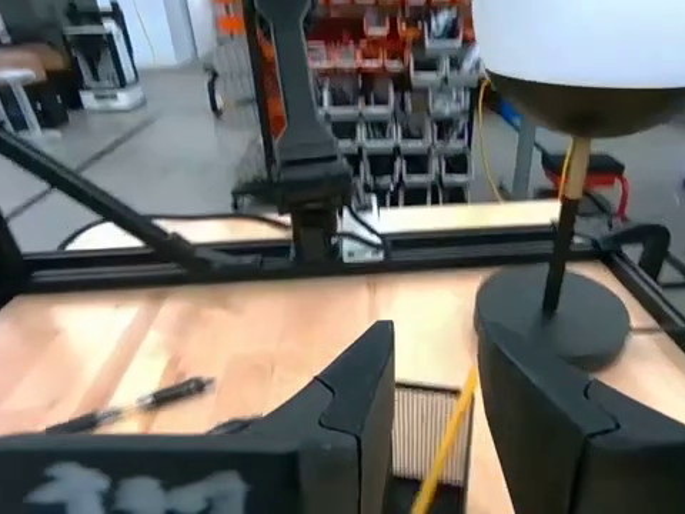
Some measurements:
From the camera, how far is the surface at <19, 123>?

Roughly 3.96 meters from the viewpoint.

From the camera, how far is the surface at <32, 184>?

Roughly 3.25 meters from the viewpoint.

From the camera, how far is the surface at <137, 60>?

Roughly 5.00 meters from the viewpoint.

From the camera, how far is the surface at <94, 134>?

Roughly 4.11 meters from the viewpoint.

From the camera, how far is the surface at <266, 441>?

Roughly 0.04 meters from the viewpoint.

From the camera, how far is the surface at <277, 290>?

Roughly 0.55 meters from the viewpoint.

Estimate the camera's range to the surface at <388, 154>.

About 2.08 meters.

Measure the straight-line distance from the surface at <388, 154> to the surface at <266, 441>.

Approximately 2.11 meters.

